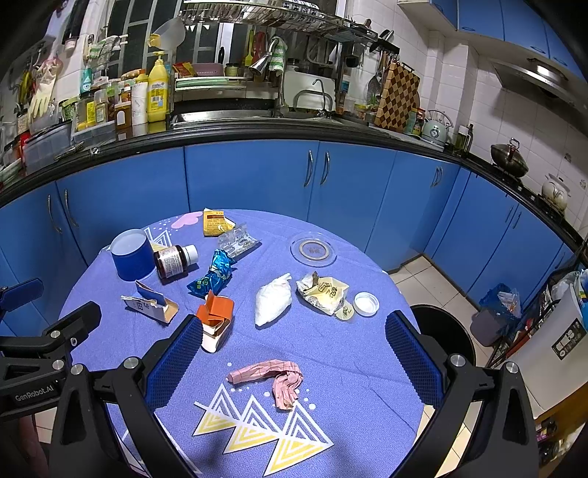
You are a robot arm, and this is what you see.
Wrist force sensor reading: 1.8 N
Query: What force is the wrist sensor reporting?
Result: The wrist sensor reports a force of 1.8 N.
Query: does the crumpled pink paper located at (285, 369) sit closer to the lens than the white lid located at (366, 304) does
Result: Yep.
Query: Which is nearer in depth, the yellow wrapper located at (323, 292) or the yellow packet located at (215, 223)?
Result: The yellow wrapper.
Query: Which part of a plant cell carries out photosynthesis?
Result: The chloroplast
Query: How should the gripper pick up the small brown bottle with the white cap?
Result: Grip its sides gently and firmly
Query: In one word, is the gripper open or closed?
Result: Open
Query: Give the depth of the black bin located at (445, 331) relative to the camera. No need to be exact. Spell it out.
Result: Forty-one centimetres.
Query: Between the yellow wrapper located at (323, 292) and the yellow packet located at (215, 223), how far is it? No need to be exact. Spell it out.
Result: Twenty-four centimetres.
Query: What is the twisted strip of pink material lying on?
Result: The purple tablecloth
